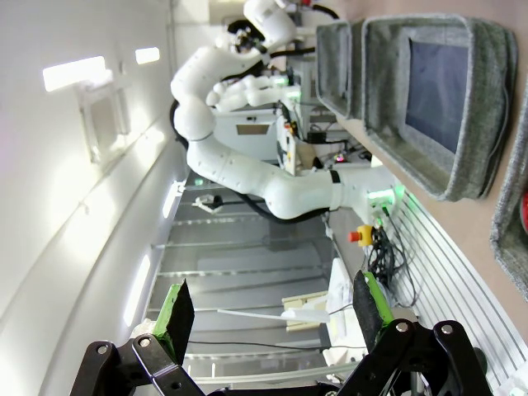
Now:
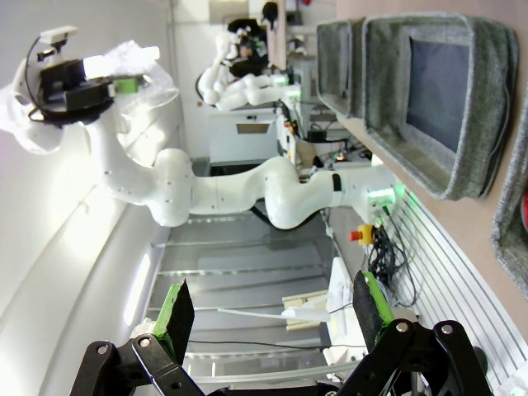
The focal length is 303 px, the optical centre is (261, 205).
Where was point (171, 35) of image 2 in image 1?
[171, 35]
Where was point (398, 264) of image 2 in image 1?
[397, 265]
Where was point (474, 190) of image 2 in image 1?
[473, 191]
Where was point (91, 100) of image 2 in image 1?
moved
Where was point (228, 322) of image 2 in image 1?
[227, 323]
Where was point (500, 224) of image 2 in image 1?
[499, 225]
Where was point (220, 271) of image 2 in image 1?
[220, 271]
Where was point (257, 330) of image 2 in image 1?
[257, 331]
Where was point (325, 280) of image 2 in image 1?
[325, 281]
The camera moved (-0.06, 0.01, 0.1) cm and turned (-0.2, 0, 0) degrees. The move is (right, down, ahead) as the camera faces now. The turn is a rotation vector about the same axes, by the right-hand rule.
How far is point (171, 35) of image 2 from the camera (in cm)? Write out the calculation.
Match in image 1: (171, 35)
Lens distortion: too large to triangulate
Depth by eye ≈ 500.7 cm
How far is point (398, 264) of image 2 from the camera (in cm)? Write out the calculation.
Match in image 1: (397, 265)
Lens distortion: too large to triangulate
Depth by eye ≈ 85.8 cm
